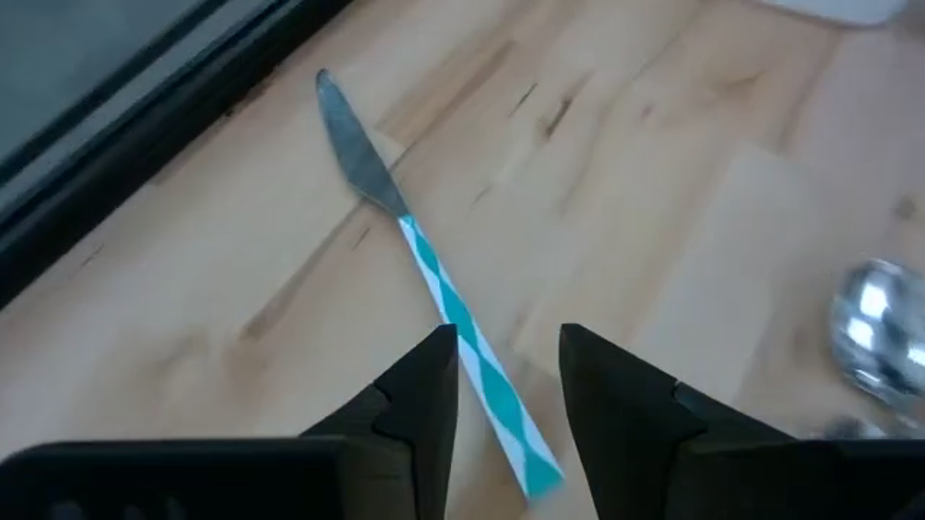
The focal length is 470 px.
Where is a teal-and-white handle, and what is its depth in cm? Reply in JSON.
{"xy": [531, 460], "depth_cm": 15.5}
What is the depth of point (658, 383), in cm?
7.4
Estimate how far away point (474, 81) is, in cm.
24.1
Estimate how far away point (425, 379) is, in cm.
7.6
